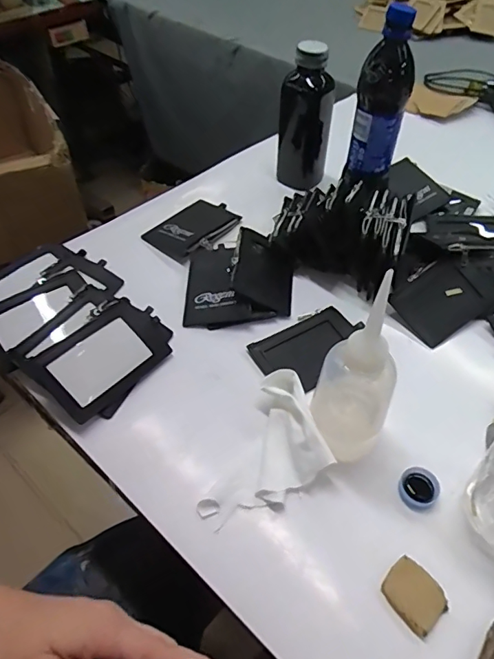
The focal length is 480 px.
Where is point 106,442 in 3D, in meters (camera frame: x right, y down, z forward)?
(-0.119, 0.096, 0.420)

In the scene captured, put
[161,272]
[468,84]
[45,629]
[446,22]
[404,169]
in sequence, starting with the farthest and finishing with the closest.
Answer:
1. [446,22]
2. [468,84]
3. [404,169]
4. [161,272]
5. [45,629]

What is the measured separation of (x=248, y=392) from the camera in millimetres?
451

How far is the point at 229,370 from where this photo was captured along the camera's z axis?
47.1cm

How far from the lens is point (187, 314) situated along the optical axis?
505mm

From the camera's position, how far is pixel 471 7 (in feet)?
3.91

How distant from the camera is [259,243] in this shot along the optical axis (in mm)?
559

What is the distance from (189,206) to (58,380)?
31.8 centimetres

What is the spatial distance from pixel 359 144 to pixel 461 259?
0.19 m

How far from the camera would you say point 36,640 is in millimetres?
249

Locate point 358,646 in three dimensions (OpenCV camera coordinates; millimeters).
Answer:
(76, 214, 324)

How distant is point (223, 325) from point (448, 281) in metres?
0.25

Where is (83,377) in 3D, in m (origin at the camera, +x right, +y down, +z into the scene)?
(-0.142, 0.041, 0.427)

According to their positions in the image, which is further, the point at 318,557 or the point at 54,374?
the point at 54,374

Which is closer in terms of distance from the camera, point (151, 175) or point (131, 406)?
point (131, 406)

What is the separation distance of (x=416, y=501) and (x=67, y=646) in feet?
0.86

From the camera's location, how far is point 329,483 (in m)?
0.39

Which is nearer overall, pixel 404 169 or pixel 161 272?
pixel 161 272

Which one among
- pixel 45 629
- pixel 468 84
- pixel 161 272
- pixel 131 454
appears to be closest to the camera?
pixel 45 629

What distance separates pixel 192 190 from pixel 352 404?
1.402 ft

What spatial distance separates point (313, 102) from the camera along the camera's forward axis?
1.980 feet

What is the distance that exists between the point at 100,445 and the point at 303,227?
1.032 ft

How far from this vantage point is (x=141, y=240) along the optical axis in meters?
0.59
